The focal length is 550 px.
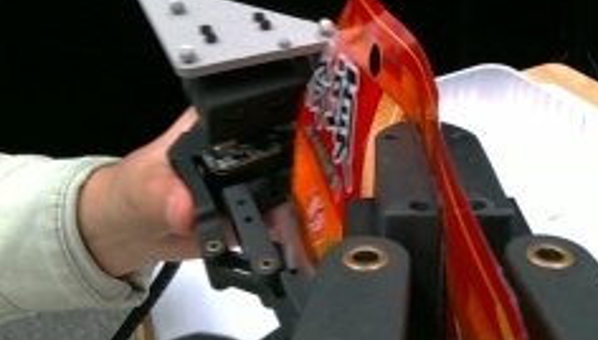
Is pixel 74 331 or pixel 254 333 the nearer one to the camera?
pixel 254 333

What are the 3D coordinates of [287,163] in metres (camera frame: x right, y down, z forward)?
(-0.004, -0.003, 0.242)

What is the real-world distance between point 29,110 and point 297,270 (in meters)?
1.047

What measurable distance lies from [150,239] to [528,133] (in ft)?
1.174

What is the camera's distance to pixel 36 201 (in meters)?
0.308

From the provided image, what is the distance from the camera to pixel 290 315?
7.60 inches

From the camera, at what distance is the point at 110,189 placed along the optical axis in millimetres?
288

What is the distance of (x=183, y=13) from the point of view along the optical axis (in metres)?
0.222

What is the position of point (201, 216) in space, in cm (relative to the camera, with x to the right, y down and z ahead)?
(-3.6, 1.7, 21.7)

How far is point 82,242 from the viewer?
305 mm

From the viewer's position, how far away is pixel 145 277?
33.2cm

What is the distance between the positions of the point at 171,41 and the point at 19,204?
0.155 m

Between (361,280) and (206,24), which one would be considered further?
(206,24)

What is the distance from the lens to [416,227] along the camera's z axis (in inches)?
3.00

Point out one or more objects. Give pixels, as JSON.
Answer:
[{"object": "film", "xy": [345, 125]}]

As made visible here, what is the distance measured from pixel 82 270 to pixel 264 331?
152 mm

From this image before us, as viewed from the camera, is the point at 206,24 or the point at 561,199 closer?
the point at 206,24

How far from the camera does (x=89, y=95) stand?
3.737ft
